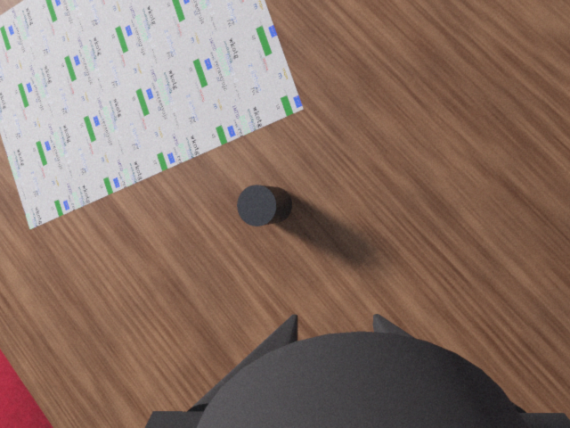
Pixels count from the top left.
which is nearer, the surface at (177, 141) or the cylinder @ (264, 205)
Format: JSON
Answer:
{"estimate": "cylinder @ (264, 205)"}
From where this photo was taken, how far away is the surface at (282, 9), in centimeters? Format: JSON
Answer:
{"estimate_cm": 30.6}
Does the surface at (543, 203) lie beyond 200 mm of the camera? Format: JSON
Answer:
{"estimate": true}
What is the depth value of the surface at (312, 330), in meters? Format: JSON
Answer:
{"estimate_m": 0.308}
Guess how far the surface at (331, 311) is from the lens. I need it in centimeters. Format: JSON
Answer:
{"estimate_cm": 30.3}
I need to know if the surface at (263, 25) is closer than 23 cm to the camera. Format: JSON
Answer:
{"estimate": false}
